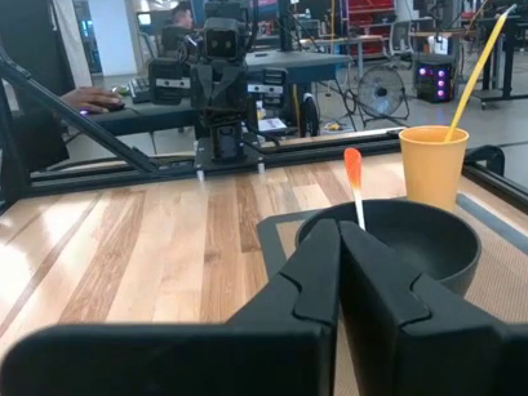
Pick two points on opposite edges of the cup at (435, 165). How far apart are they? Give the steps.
True size ≈ 6.8 cm
Edges: (403, 159), (460, 171)
Apparent size = √((460 - 403)² + (171 - 159)²) = 58 px
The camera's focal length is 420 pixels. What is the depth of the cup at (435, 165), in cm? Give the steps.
Distance = focal length × true size / apparent size = 420 × 6.8 / 58 = 49.2 cm
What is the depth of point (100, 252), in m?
0.511
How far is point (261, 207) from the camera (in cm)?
60.6
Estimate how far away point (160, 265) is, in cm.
47.2
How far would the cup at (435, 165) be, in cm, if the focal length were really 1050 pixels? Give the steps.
Distance = focal length × true size / apparent size = 1050 × 6.8 / 58 = 123.1 cm
